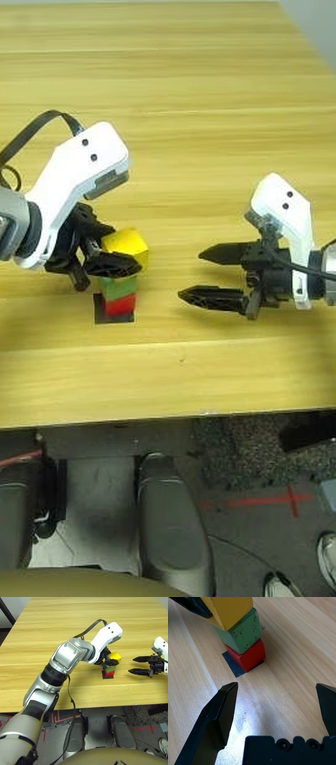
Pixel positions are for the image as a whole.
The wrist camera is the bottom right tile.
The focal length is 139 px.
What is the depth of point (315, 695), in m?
0.177
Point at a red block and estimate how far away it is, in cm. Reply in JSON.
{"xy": [248, 656], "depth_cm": 18.4}
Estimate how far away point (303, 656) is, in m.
0.206
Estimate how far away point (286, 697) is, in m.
0.182
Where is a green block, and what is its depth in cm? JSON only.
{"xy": [241, 631], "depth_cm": 15.0}
